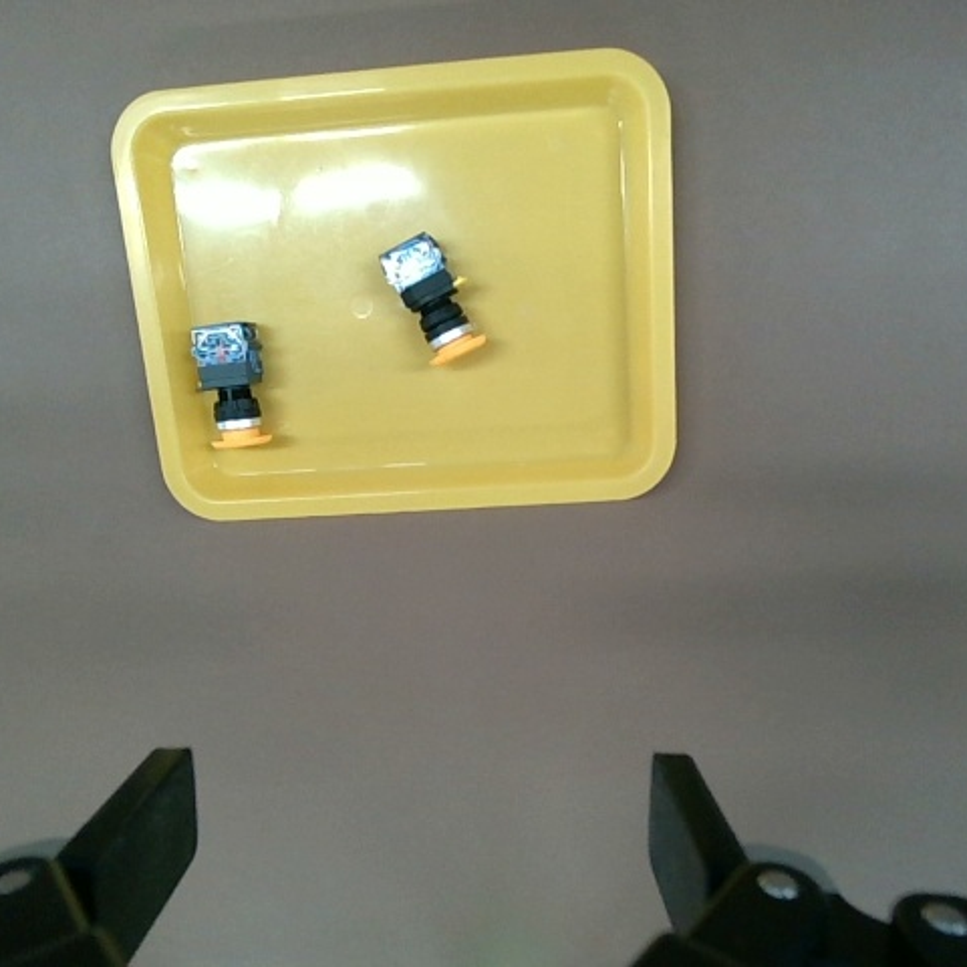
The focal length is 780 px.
Along the gripper's pointing direction, how far is the fingertip plane from the yellow tray at (264, 190)?
Answer:
Ignoring sideways offset, the yellow tray at (264, 190) is ahead of the fingertips along the approach axis by 14.0 inches.
you need to point at the yellow tray at (264, 190) - up or down in your camera picture?
Answer:
Seen from the hand camera, aiming at the yellow tray at (264, 190) calls for a shift up.
Does aligning the hand with the yellow tray at (264, 190) involve moving right?
Answer:
no
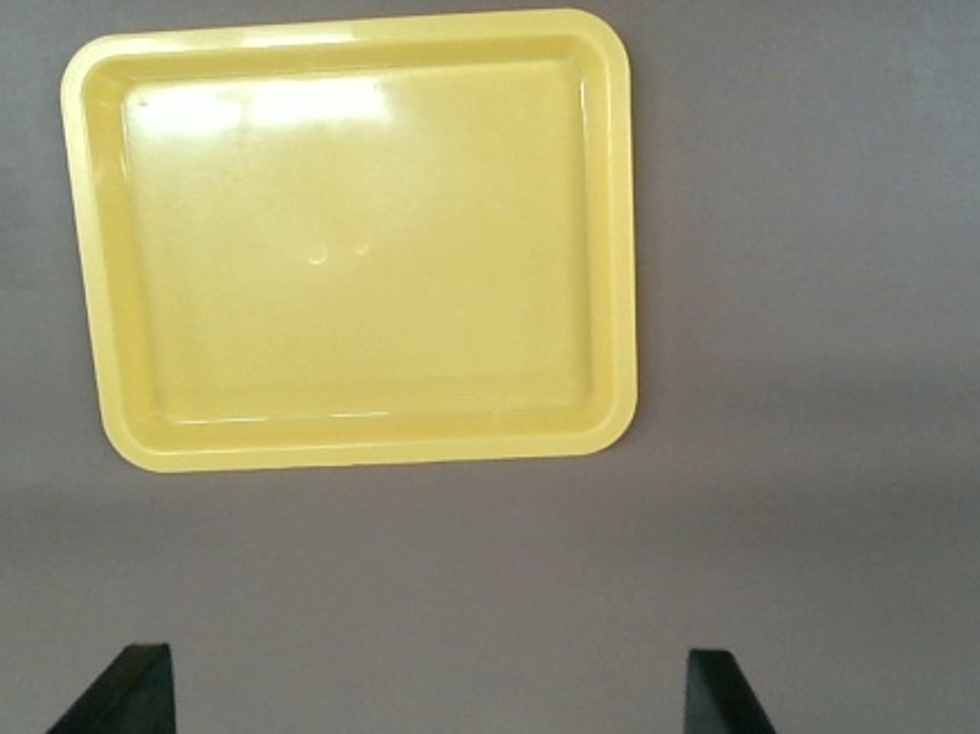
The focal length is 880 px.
Along the gripper's pointing direction, how far is the fingertip plane from the yellow tray at (352, 230)?
Answer:
Ignoring sideways offset, the yellow tray at (352, 230) is ahead of the fingertips along the approach axis by 15.6 inches.
you need to point at the yellow tray at (352, 230) - up or down in your camera picture?
Answer:
Seen from the hand camera, aiming at the yellow tray at (352, 230) calls for a shift up.
Does aligning the hand with the yellow tray at (352, 230) involve moving right?
Answer:
no
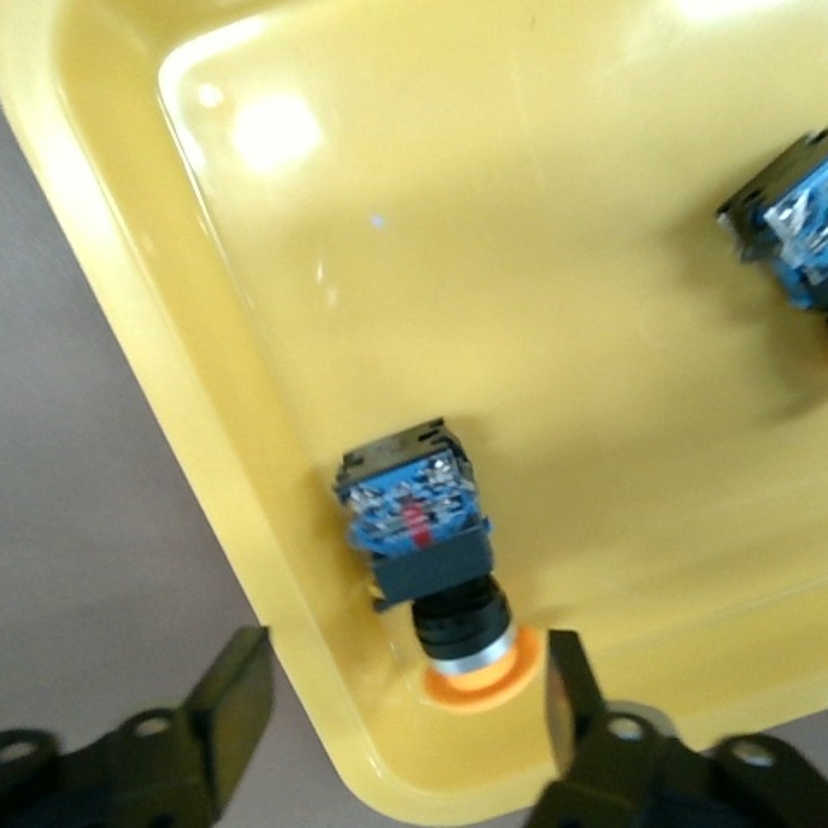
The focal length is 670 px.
Along the gripper's pointing direction, how far is the fingertip plane from the yellow tray at (356, 219)?
Answer:
Ignoring sideways offset, the yellow tray at (356, 219) is ahead of the fingertips along the approach axis by 1.3 inches.
you need to point at the yellow tray at (356, 219) - up or down in your camera picture?
Answer:
Seen from the hand camera, aiming at the yellow tray at (356, 219) calls for a shift up.
Does aligning the hand with the yellow tray at (356, 219) involve moving right?
Answer:
no
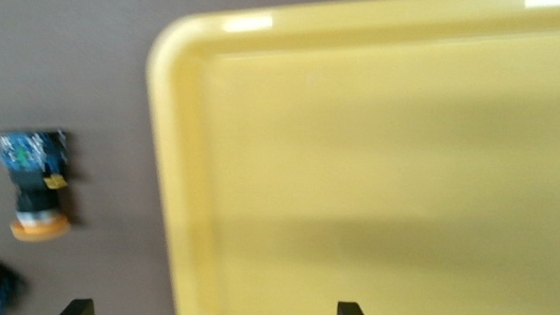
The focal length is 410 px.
Along the gripper's pointing direction, how far is the fingertip plane from the yellow tray at (373, 153)?
Answer:
Ignoring sideways offset, the yellow tray at (373, 153) is ahead of the fingertips along the approach axis by 4.3 inches.
you need to point at the yellow tray at (373, 153) - up or down in your camera picture?
Answer:
Seen from the hand camera, aiming at the yellow tray at (373, 153) calls for a shift up.
Does aligning the hand with the yellow tray at (373, 153) involve moving right?
Answer:
yes
